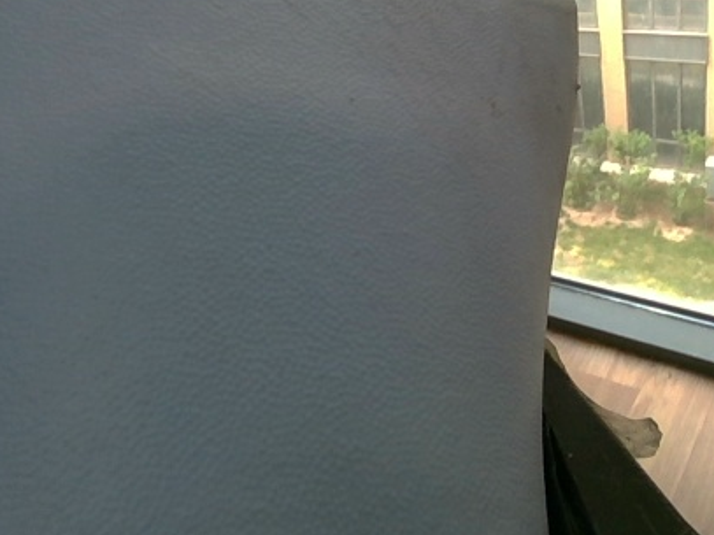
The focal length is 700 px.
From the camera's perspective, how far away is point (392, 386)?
0.215ft

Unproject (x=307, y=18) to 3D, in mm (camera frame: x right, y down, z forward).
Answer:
(-5, -24, 68)

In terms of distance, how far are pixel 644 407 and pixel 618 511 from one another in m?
1.043

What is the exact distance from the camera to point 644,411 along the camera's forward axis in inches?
39.45

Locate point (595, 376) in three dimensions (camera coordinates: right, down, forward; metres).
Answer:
(0.375, 0.171, 1.078)

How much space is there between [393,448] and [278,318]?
0.016m

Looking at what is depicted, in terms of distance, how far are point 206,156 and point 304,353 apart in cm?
2.0

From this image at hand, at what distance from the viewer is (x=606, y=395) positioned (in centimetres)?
104.2

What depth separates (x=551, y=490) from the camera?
6.8cm

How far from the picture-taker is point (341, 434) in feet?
0.210

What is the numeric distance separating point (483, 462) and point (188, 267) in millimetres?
33

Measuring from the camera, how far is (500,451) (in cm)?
6.8

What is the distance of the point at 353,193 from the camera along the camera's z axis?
0.217 ft

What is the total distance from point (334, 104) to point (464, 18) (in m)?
0.019

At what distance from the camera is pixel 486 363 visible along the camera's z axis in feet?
0.225

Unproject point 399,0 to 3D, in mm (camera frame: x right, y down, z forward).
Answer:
(4, -27, 70)

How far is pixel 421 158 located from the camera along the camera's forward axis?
68 millimetres
